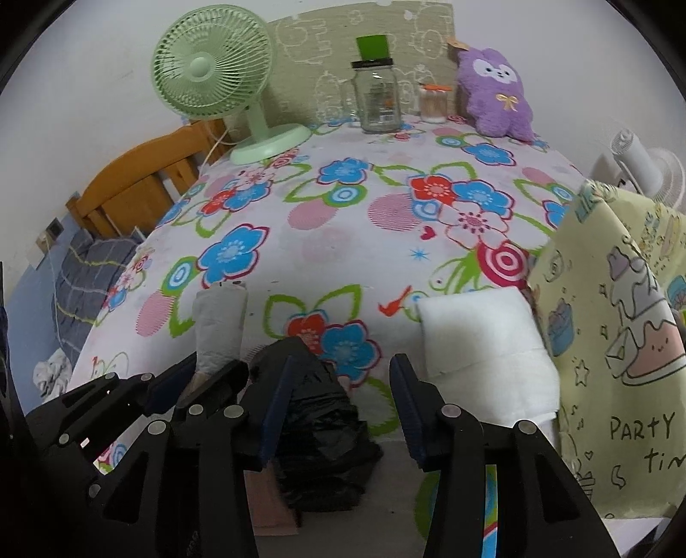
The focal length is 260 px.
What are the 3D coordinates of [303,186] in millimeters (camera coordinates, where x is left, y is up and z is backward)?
(48, 136, -314)

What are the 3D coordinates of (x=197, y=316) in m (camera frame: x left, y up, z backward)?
(0.085, -0.013, -0.140)

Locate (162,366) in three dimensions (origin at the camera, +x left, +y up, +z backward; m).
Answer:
(0.154, -0.062, -0.184)

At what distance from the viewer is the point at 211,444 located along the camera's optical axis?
0.062 m

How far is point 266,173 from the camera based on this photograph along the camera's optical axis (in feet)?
1.229

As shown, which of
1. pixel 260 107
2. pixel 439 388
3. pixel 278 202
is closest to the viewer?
pixel 439 388

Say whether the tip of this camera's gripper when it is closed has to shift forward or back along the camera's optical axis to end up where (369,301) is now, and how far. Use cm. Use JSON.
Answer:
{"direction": "forward", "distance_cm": 5.8}

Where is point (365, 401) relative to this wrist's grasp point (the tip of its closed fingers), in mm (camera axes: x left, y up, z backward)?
(-13, -25, -14)

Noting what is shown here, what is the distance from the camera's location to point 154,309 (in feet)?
0.756

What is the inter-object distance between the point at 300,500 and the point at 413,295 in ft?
0.482

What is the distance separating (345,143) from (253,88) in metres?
0.184

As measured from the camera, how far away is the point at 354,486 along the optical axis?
9.6 cm

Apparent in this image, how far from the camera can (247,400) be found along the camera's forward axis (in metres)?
0.086

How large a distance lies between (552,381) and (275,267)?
22.2 cm

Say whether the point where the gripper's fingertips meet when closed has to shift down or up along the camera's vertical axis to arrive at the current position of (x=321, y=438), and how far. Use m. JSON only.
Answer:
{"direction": "down", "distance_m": 0.025}

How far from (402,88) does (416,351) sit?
557 mm

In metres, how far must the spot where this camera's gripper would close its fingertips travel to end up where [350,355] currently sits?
0.035

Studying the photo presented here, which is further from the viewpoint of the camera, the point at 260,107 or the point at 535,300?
the point at 260,107

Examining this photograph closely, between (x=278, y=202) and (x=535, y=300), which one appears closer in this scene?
(x=535, y=300)

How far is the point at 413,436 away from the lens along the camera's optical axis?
6.9 cm

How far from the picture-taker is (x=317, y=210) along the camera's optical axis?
27.1 cm

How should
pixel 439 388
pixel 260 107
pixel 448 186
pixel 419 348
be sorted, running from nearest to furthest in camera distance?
pixel 439 388 < pixel 419 348 < pixel 448 186 < pixel 260 107

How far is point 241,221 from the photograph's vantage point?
11.55 inches

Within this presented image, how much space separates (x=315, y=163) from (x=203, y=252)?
20.7 centimetres

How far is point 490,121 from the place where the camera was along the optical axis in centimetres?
33.3

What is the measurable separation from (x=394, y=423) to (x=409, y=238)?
0.151m

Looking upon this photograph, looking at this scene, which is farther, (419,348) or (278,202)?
(278,202)
